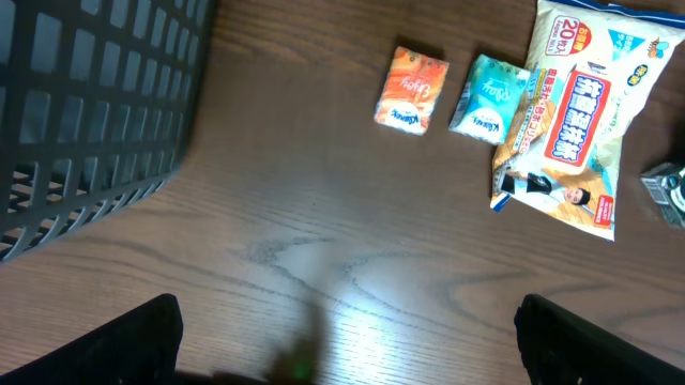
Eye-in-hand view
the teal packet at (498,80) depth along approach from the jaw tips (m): 0.268
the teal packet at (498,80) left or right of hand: right
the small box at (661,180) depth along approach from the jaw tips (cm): 24.5
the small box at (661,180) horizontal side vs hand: right
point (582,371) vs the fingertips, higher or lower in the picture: lower
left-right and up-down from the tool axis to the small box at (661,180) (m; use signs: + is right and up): [0.317, -0.068]
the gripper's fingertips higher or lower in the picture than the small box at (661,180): lower
